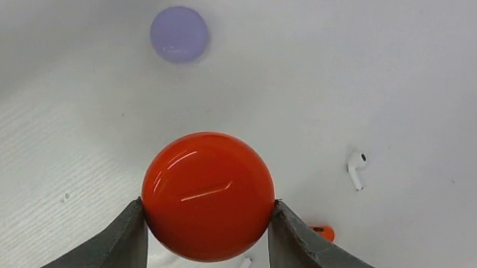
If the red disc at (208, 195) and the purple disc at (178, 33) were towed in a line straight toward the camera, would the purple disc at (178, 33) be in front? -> No.
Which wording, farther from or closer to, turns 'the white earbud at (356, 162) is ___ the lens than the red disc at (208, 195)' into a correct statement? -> Farther from.
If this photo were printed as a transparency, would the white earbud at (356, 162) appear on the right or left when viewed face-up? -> Right.
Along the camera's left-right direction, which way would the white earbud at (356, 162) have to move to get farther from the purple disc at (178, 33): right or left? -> Right.
